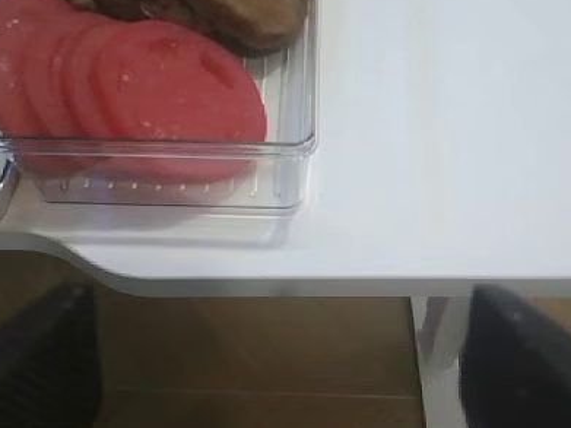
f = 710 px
What is the lateral distance, with direction, from the gripper tips to the patty-and-tomato container near (113, 171)? Round it. Reply in plain English.
Answer: 3 inches to the left to line up with the patty-and-tomato container near (113, 171).
From the fingertips, how far forward (along the gripper axis) is the patty-and-tomato container near (113, 171)? Round it. Reply in plain English.
Answer: Still 7 inches.
